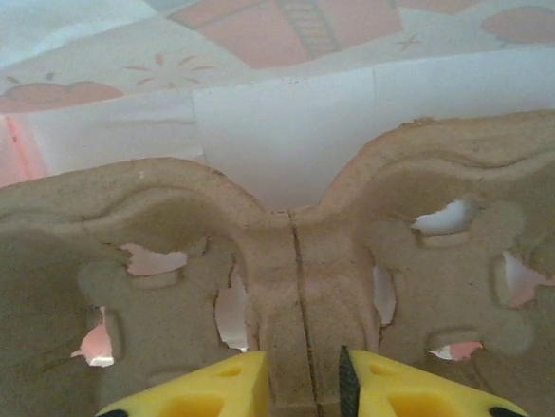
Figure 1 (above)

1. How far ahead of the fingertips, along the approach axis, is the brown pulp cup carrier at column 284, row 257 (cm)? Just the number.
1.2
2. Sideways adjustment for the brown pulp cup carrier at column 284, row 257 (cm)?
left 0.5
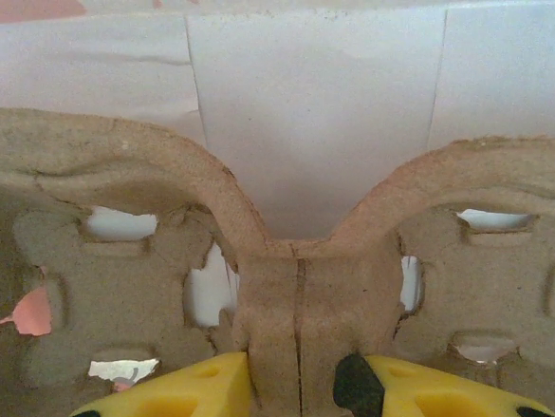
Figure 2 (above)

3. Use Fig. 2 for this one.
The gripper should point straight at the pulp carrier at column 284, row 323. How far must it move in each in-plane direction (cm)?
left 0.5, up 1.6
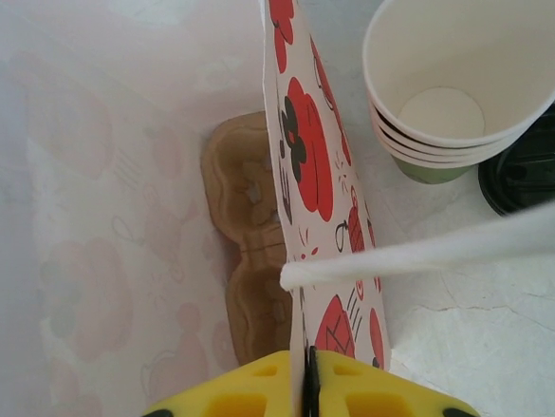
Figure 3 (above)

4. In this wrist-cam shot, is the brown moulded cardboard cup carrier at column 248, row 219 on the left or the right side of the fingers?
left
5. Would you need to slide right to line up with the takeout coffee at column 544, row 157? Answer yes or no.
yes
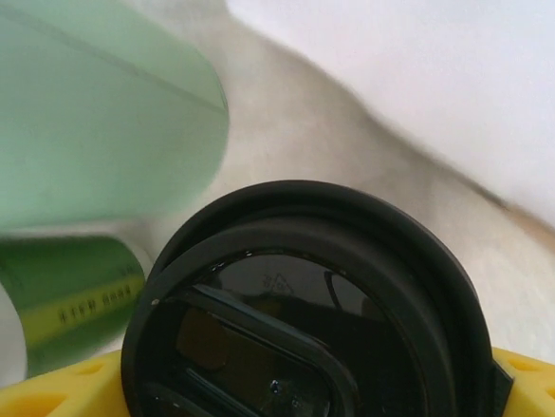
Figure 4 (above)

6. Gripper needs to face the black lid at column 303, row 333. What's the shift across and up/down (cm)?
left 0.0, up 2.2
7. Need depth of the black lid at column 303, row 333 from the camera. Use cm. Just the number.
7.4
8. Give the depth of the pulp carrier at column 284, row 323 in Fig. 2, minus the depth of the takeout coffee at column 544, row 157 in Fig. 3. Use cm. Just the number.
-18.7
